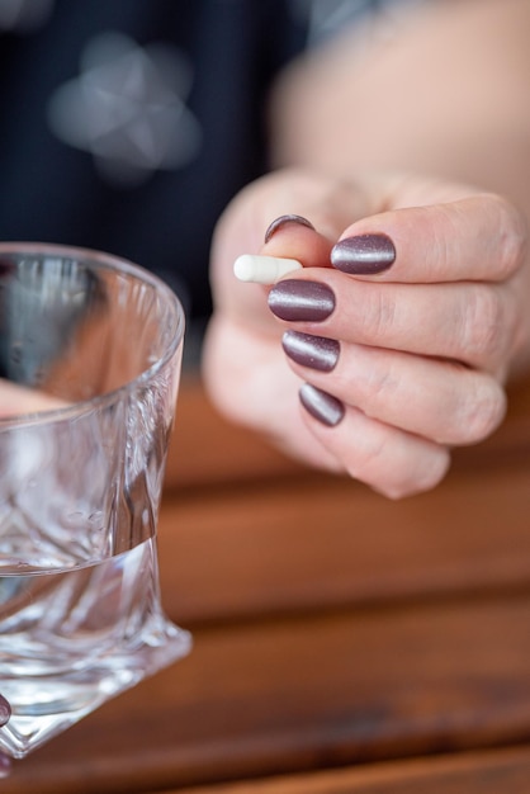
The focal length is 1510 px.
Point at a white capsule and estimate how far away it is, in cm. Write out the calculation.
Pixel: (263, 268)
Opposite edges: (233, 269), (301, 266)
Apparent size = √((301 - 233)² + (269 - 266)²) = 68 px
True size ≈ 1.3 cm
Depth = focal length × true size / apparent size = 1510 × 1.3 / 68 = 28.9 cm
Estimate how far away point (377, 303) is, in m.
0.30
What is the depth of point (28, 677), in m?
0.31
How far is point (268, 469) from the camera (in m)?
0.41
